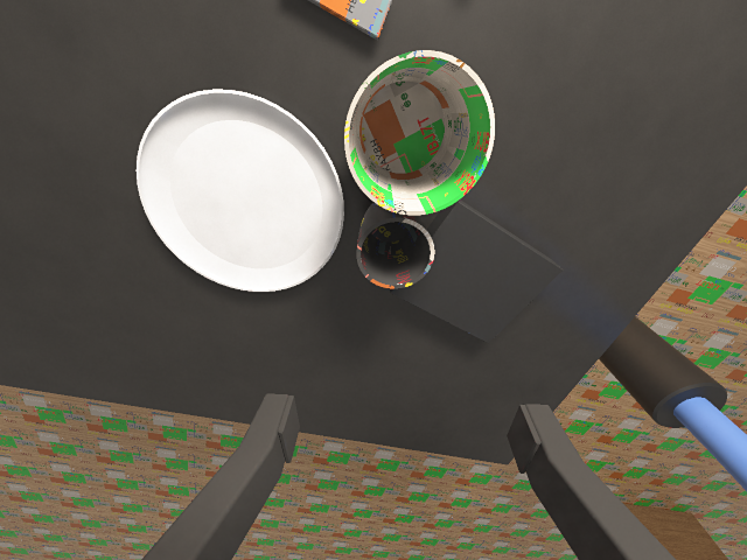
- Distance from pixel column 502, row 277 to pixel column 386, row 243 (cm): 12
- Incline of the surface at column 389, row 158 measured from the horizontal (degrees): 0
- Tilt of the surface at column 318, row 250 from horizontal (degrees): 21
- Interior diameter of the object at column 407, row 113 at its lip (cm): 8
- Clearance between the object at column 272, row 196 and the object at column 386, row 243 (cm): 2
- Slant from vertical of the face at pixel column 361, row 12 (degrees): 90
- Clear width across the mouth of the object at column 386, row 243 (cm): 5
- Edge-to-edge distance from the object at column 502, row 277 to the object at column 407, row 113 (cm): 3
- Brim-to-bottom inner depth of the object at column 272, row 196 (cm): 1
